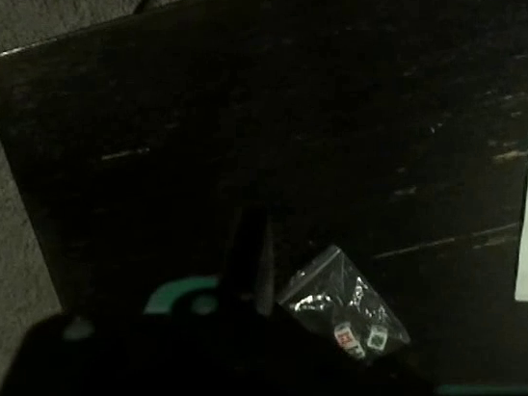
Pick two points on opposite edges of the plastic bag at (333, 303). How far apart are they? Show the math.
Real size ~ 10.9 cm
Opposite edges: (303, 268), (378, 355)
Apparent size = sqrt((378 - 303)**2 + (355 - 268)**2) = 115 px
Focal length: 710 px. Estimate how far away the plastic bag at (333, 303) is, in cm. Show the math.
Depth = focal length * real size / apparent size = 710 * 10.9 / 115 = 67.3 cm
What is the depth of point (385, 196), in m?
0.643
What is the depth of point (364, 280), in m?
0.657
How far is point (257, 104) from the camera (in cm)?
64.5
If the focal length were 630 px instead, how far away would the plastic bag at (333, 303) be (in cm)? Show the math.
Depth = focal length * real size / apparent size = 630 * 10.9 / 115 = 59.7 cm
